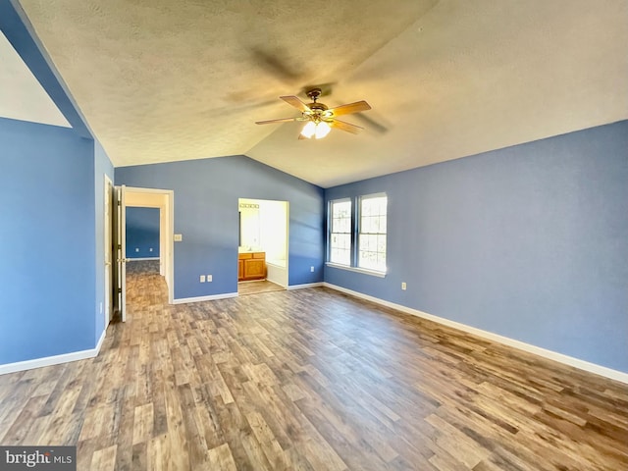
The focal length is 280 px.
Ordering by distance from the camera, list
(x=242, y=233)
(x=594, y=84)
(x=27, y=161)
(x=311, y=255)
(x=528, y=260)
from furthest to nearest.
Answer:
(x=242, y=233) > (x=311, y=255) > (x=528, y=260) > (x=27, y=161) > (x=594, y=84)

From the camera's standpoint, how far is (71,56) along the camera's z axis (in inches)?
63.6

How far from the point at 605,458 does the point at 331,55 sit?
3.27 m

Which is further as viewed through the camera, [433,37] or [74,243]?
[74,243]

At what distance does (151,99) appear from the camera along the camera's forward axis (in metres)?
2.37

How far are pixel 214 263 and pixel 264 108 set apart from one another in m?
3.32

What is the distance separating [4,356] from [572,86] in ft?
18.4

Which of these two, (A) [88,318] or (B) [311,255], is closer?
(A) [88,318]

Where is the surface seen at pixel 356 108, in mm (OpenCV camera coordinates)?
(367, -1091, 2363)

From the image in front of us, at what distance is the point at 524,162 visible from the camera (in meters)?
3.24

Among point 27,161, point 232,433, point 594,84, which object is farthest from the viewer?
point 27,161

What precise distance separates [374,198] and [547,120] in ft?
9.59

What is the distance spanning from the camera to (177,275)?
5035mm

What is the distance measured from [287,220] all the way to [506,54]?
15.7 ft

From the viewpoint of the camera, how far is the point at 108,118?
2590 mm

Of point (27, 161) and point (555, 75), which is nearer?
point (555, 75)

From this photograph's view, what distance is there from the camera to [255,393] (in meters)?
2.34

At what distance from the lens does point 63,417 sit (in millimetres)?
2010

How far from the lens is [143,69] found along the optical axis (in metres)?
1.88

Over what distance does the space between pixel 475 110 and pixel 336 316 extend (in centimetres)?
329

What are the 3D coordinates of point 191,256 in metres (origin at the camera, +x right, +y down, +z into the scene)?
(-2.29, 0.40, 5.16)

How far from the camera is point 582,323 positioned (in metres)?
2.82

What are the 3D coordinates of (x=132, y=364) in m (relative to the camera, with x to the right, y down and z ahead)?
(-1.86, 1.33, 2.83)
